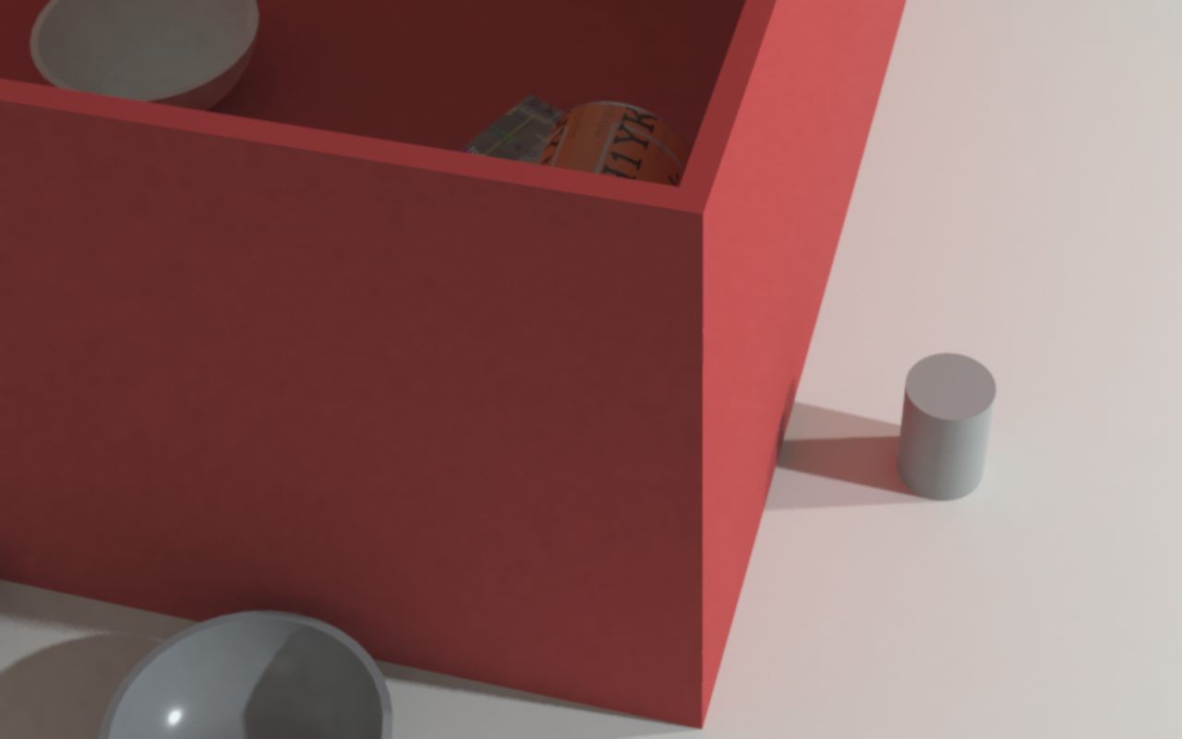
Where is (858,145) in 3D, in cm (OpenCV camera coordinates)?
(10.1, -8.5, 80.5)

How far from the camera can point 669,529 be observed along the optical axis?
1.923 feet

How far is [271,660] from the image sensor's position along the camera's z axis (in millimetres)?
663

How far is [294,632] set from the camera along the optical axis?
65.8 centimetres

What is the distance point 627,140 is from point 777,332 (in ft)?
0.317

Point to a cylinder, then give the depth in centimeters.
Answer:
(945, 426), 68.5 centimeters

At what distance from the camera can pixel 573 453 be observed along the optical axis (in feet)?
1.878

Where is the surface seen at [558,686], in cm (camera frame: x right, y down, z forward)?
(-1.0, 9.9, 66.1)

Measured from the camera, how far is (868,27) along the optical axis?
76.7 centimetres

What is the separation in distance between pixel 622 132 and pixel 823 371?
0.371ft

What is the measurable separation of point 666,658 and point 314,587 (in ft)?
0.368

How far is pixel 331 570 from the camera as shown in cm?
64.7

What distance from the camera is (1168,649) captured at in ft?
2.197

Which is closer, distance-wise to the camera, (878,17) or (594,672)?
(594,672)

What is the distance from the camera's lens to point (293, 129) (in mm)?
519

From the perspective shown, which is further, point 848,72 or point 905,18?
point 905,18

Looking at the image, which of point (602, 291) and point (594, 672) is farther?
point (594, 672)

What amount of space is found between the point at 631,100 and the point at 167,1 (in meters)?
0.198
